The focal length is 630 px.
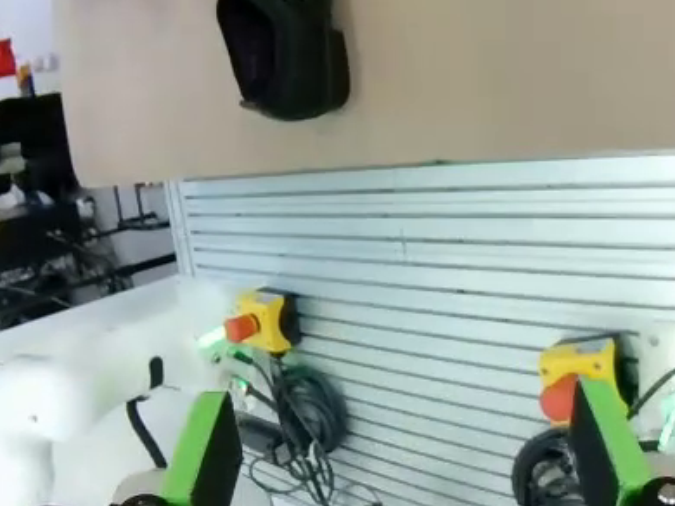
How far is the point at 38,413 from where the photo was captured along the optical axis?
0.767 metres

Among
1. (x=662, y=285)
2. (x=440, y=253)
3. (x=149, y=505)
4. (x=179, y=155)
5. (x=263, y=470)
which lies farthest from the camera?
(x=263, y=470)

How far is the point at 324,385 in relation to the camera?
0.919 metres

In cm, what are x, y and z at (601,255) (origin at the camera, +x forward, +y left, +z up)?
(58.5, -26.0, -0.4)

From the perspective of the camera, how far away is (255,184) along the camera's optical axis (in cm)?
92.5

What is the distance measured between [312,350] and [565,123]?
0.585 metres

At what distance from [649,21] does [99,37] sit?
2.597ft

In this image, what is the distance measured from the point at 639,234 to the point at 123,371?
712mm

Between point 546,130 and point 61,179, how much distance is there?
322.7 cm

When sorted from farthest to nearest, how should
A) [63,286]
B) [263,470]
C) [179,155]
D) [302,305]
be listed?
1. [63,286]
2. [263,470]
3. [302,305]
4. [179,155]

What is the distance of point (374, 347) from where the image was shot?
83.8 centimetres

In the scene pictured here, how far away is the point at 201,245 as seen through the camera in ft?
3.484

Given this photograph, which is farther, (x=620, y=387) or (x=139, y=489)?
(x=620, y=387)

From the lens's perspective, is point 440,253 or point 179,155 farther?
point 179,155

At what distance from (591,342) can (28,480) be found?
0.745 meters

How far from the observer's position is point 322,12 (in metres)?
0.527

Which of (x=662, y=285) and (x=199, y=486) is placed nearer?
(x=199, y=486)

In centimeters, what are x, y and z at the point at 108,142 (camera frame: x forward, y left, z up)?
(92.8, 35.9, 16.7)

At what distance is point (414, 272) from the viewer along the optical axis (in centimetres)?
75.7

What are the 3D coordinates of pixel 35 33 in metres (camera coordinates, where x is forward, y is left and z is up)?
(3.015, 1.667, 1.159)

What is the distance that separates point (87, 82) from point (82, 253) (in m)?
2.568

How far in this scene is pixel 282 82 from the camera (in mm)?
527

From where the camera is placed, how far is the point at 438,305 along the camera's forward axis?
29.30 inches
